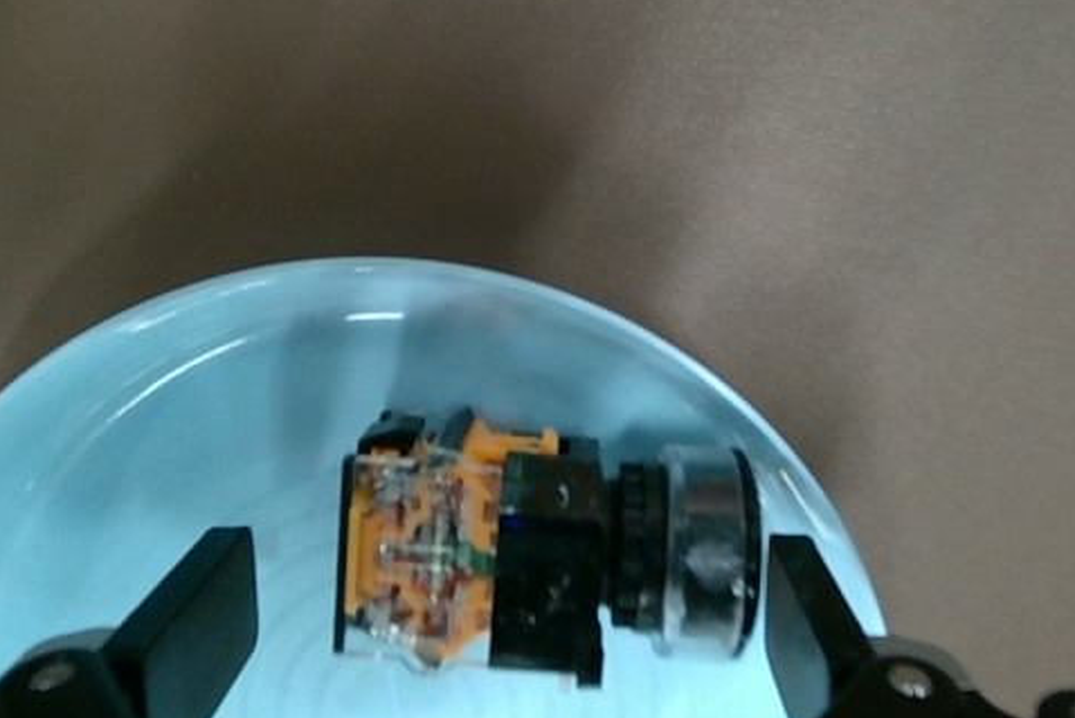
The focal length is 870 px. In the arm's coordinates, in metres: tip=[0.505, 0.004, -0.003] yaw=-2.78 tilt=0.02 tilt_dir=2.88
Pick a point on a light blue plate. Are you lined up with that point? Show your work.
Light blue plate: at (124, 419)
Going straight down, the gripper lands at: (519, 559)
Gap right in the image ~ -0.071 m
Gap up in the image ~ 0.029 m
Image right, in the arm's axes = (cos(yaw), sin(yaw)) = (cos(-2.78), sin(-2.78)) = (-0.935, -0.354)
Image up, in the arm's axes = (-sin(yaw), cos(yaw)) = (0.354, -0.935)
Move = gap right * image right + gap up * image up = -0.071 * (-0.935, -0.354) + 0.029 * (0.354, -0.935) = (0.077, -0.002) m
New position = tip + move = (0.505, 0.004) + (0.077, -0.002) = (0.582, 0.002) m
Distance to move = sqrt(0.077**2 + (-0.002)**2) = 0.077 m
Lined up (within 0.02 m)? 0.077 >= 0.02, so no
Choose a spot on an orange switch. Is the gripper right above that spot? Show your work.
Orange switch: at (527, 548)
Going straight down, the gripper lands at: (519, 559)
Gap right in the image ~ 0.003 m
Gap up in the image ~ 0.015 m
Image right, in the arm's axes = (cos(yaw), sin(yaw)) = (cos(-2.78), sin(-2.78)) = (-0.935, -0.354)
Image up, in the arm's axes = (-sin(yaw), cos(yaw)) = (0.354, -0.935)
Move = gap right * image right + gap up * image up = 0.003 * (-0.935, -0.354) + 0.015 * (0.354, -0.935) = (0.003, -0.015) m
New position = tip + move = (0.505, 0.004) + (0.003, -0.015) = (0.508, -0.011) m
Distance to move = sqrt(0.003**2 + (-0.015)**2) = 0.015 m
Lined up (within 0.02 m)? 0.015 < 0.02, so yes
